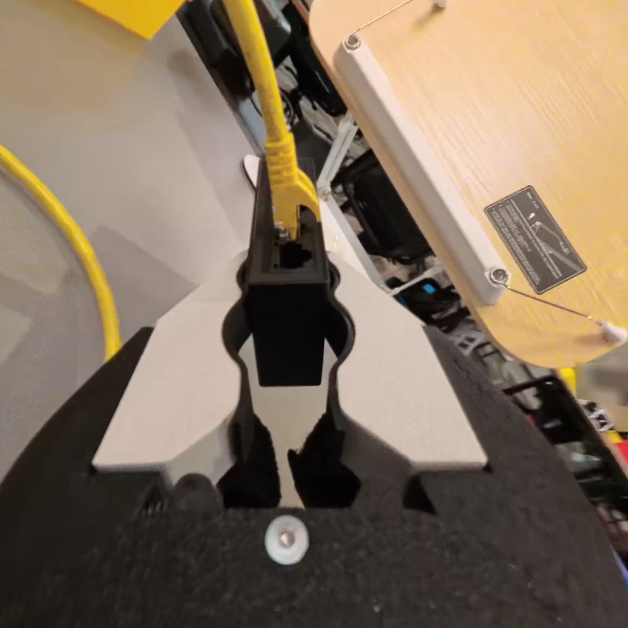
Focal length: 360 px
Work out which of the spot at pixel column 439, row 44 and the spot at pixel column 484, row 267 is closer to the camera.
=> spot at pixel column 484, row 267
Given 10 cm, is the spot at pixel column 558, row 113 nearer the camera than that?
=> no
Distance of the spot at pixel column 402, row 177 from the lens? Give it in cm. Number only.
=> 25.6
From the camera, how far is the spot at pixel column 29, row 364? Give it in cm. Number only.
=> 11.9
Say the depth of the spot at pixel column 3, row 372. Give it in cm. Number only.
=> 11.2
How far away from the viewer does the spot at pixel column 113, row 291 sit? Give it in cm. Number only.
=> 15.8
